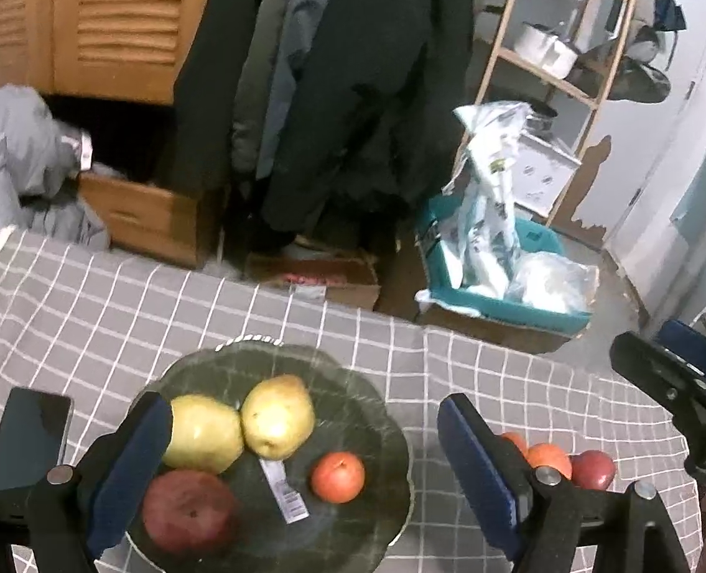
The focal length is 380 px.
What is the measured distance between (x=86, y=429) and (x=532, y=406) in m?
0.51

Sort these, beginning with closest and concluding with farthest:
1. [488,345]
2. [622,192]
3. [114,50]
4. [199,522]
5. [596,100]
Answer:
[199,522] < [488,345] < [114,50] < [596,100] < [622,192]

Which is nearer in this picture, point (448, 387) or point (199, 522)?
point (199, 522)

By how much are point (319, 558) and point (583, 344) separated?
50.50 inches

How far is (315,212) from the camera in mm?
618

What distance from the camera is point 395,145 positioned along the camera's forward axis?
634mm

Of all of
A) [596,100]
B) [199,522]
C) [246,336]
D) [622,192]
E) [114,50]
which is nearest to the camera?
[199,522]

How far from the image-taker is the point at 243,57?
0.47m

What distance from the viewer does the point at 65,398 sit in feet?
0.90

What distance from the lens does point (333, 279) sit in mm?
859

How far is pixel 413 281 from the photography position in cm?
68.2

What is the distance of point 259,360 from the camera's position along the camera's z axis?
0.35 metres

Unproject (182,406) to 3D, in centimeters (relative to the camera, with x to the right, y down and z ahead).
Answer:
(-13.3, 9.6, 27.0)

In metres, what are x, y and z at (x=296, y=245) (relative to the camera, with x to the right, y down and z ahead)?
(-0.137, -0.101, 0.921)

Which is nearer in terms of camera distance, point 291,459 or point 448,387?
point 291,459

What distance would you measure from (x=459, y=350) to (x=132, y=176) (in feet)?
2.66

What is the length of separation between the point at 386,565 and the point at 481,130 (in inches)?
21.73

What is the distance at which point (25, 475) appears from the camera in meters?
0.21

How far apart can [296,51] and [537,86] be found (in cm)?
81.0

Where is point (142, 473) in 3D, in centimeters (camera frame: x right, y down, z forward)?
(-5.2, 4.8, 7.8)

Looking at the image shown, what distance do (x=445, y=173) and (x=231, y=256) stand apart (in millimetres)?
565

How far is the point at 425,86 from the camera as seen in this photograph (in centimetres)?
53.9

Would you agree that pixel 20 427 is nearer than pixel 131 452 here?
No
